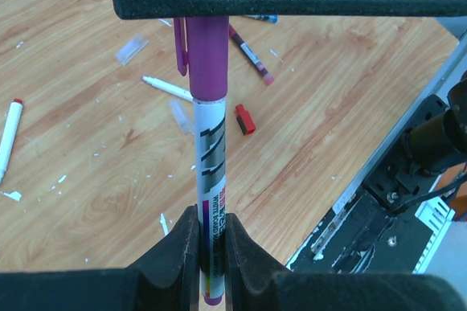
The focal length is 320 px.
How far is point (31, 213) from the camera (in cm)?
27.5
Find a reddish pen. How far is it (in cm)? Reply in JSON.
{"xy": [266, 75], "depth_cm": 37.9}
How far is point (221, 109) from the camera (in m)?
0.099
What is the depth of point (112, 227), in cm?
28.8
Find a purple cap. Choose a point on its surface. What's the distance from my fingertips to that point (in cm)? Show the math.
Where the fingertips would meet: pixel (213, 216), depth: about 14.9 cm
Purple cap: pixel (206, 33), depth: about 8.1 cm
Forward = object depth - fingertip depth = 8.1 - 14.9 = -6.8 cm
Right of the fingertips: about -0.1 cm
Down from the fingertips: about -5.6 cm
Straight-line distance = sqrt(forward^2 + right^2 + down^2) = sqrt((-6.8)^2 + (-0.1)^2 + (-5.6)^2) = 8.8 cm
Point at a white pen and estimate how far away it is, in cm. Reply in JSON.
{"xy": [15, 106], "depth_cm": 29.1}
